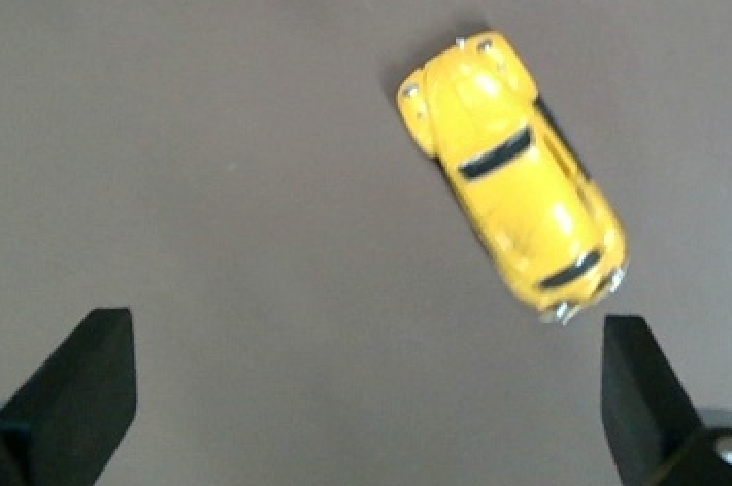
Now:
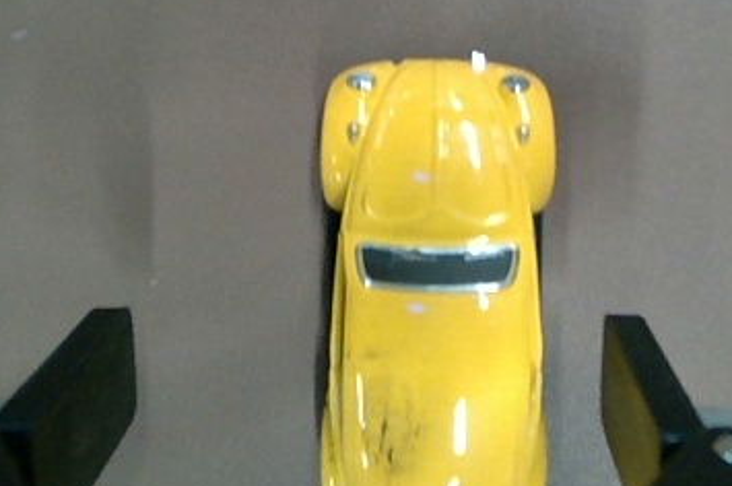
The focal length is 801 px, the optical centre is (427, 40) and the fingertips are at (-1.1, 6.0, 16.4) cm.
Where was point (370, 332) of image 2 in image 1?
[484, 203]
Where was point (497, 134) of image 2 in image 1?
[490, 75]
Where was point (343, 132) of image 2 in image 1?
[416, 119]
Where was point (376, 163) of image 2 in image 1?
[441, 124]
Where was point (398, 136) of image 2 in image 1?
[443, 104]
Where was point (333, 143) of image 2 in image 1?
[414, 127]
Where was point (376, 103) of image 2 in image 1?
[423, 95]
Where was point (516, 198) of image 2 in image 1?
[516, 101]
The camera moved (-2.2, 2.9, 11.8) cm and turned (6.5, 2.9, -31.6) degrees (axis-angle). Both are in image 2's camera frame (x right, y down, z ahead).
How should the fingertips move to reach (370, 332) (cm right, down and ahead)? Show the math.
Same point in image 1: (484, 203)
Lens distortion: too large to triangulate
Depth ≈ 13.9 cm
Right of the camera = (x - centre x) · depth / focal length = (370 - 427) · 13.9 / 801 = -1.0 cm
Down from the camera = (y - centre y) · depth / focal length = (332 - 40) · 13.9 / 801 = 5.1 cm
From the fingertips = (right, down, depth) - fingertips = (-1.0, 5.1, 13.9) - (-1.1, 6.0, 16.4) = (0.1, -0.9, -2.5) cm
Between the fingers? maybe
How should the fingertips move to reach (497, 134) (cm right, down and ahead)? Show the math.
Same point in image 1: (490, 75)
Lens distortion: small
Without the rotation = (490, 75) rotated by (-6.5, -2.9, 31.6) degrees = (399, 180)
Parallax in x = 399 - 497 = -98 px
Pixels from centre = 399 - 427 = -28 px
Depth = (focal length · move right - pixels from centre · move ahead) / parallax = (801 · (-2.2) - (-28) · 11.8) / (-98) = (-1762.2 - (-330.4)) / (-98) = -1431.8 / (-98) = 14.6 cm
Right of the camera = (x - centre x) · depth / focal length = (497 - 427) · 14.6 / 801 = 1.3 cm
Down from the camera = (y - centre y) · depth / focal length = (134 - 40) · 14.6 / 801 = 1.7 cm
From the fingertips = (right, down, depth) - fingertips = (1.3, 1.7, 14.6) - (-1.1, 6.0, 16.4) = (2.4, -4.3, -1.8) cm
Between the fingers? no
